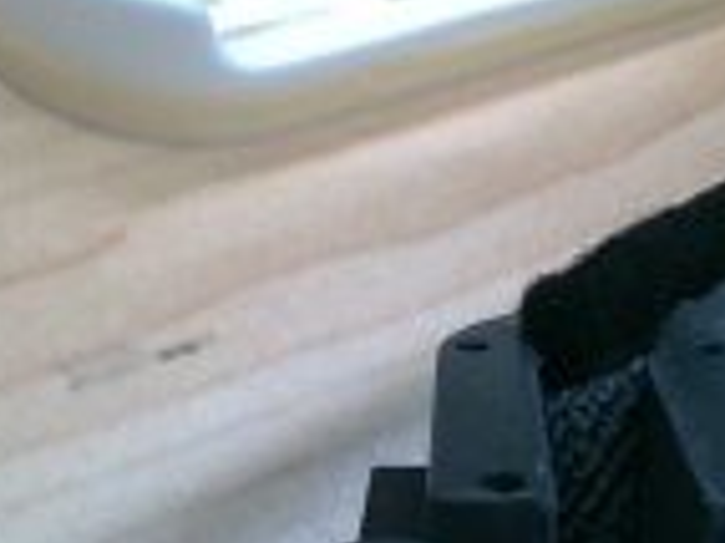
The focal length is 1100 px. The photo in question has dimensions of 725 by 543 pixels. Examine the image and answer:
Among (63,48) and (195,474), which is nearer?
(195,474)

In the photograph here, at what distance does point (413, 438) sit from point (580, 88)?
0.279 ft

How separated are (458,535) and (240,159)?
0.10 meters

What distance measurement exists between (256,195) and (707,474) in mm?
102

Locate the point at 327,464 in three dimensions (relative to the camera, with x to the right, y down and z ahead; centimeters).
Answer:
(-0.4, 2.4, 13.7)

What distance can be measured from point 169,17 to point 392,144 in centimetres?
4.2

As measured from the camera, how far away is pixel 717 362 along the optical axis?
0.10 m

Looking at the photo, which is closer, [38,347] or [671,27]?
[38,347]

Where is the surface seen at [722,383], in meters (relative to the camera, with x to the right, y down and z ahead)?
(0.031, 0.010, 0.091)

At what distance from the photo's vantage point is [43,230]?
0.15 metres

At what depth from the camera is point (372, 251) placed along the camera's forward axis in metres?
0.16

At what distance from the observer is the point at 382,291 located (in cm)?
15.8

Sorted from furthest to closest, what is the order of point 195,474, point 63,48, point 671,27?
point 671,27, point 63,48, point 195,474

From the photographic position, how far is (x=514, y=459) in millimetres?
81

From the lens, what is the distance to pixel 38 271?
5.89 inches

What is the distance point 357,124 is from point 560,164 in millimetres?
34

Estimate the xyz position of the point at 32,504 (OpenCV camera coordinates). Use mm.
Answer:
(-37, 27, 127)

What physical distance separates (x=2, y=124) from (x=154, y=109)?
0.87 inches

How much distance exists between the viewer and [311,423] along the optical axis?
0.14 meters

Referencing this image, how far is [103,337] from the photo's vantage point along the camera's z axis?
0.14 meters

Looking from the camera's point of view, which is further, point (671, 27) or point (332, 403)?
point (671, 27)

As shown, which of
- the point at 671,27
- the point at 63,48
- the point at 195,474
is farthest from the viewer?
the point at 671,27

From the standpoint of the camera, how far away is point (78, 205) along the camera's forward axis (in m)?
0.16
